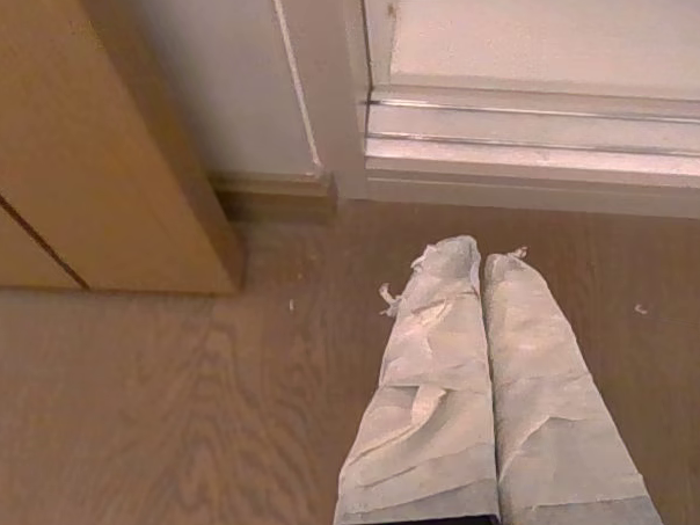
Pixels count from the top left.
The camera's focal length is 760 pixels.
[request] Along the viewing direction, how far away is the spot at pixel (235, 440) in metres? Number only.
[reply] 0.73
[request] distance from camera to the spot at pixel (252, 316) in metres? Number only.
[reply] 0.78
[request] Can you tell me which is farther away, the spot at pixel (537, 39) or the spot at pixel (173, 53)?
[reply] spot at pixel (537, 39)
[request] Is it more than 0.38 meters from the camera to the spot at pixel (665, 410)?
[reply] Yes
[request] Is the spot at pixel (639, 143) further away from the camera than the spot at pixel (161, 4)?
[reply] Yes
